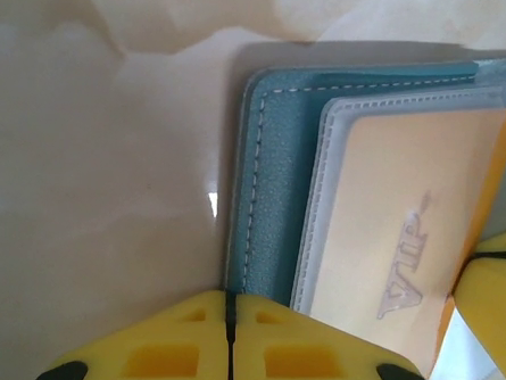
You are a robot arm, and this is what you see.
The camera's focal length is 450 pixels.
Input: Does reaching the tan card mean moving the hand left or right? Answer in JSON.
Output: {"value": "right"}
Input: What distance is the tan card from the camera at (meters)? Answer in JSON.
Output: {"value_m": 0.097}
